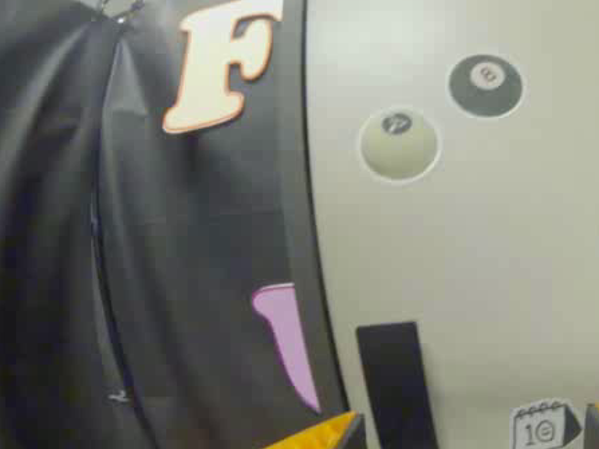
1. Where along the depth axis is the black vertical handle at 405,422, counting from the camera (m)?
Approximately 0.194 m.
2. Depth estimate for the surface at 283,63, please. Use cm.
Approximately 24.3 cm.
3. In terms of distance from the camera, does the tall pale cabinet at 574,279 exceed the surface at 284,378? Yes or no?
No.
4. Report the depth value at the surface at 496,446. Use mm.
Approximately 180 mm.
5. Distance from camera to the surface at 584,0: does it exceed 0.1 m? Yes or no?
Yes.
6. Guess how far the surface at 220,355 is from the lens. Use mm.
Approximately 662 mm.
